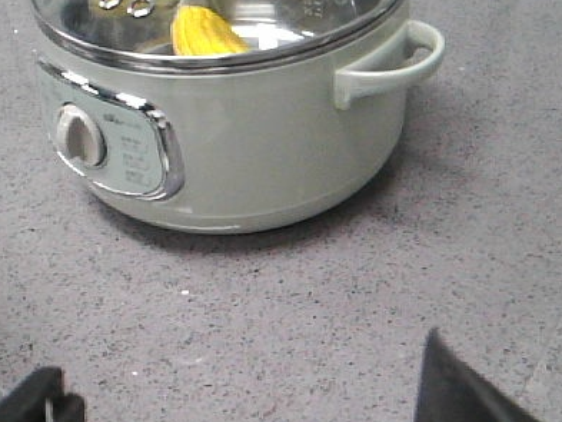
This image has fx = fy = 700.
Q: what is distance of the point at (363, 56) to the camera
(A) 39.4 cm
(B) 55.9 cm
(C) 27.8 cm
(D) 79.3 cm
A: A
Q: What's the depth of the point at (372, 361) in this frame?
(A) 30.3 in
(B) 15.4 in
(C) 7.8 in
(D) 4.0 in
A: B
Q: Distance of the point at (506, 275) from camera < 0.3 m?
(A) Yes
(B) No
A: B
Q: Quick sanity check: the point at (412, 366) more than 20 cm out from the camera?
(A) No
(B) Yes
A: B
